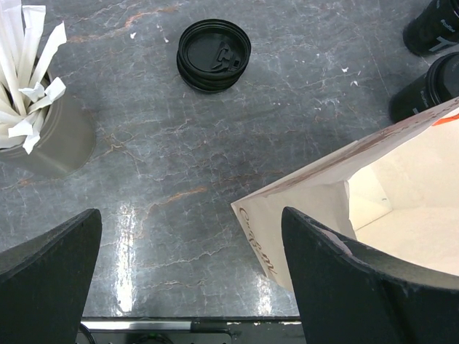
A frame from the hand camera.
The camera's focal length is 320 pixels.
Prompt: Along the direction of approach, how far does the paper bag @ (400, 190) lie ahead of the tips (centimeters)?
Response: 16.1

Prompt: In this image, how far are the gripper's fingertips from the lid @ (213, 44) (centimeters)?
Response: 33.0

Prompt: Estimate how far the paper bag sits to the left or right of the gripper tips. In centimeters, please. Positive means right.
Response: 27.3

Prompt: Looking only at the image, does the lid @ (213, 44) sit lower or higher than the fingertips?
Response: higher

